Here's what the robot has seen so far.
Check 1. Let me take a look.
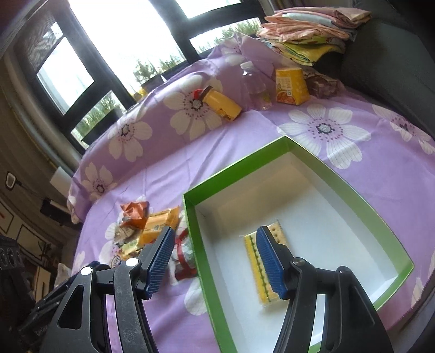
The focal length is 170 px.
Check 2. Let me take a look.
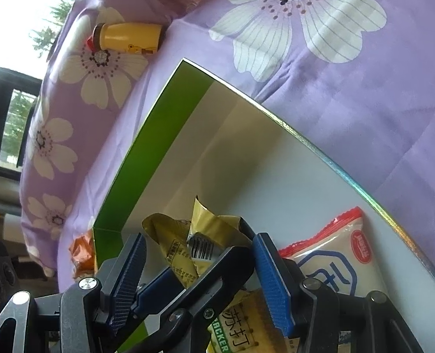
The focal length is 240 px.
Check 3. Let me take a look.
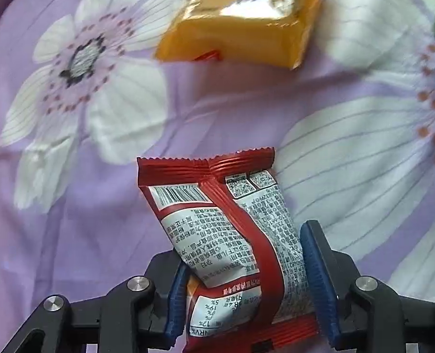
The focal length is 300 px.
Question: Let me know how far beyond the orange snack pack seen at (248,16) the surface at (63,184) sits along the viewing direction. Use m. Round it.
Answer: 0.06 metres

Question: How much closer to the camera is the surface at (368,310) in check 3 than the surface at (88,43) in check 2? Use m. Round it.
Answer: 0.33 metres

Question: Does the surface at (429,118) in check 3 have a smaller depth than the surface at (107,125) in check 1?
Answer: yes

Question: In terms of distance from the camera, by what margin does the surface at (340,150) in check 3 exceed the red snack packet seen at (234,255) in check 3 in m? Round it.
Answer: 0.03 metres

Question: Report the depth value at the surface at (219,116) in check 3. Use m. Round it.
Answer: 0.15 metres

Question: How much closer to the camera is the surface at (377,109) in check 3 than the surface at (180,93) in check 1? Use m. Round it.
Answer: 0.40 metres

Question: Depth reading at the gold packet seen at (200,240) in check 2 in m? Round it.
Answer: 0.12 metres

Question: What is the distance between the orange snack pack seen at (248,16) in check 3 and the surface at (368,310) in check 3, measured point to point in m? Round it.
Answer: 0.13 metres

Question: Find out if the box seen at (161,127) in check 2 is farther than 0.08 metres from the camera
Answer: yes

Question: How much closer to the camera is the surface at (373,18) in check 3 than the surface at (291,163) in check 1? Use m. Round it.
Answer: 0.16 metres

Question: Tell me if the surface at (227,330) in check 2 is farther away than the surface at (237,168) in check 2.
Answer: no

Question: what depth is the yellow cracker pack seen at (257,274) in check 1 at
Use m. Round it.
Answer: 0.18 metres

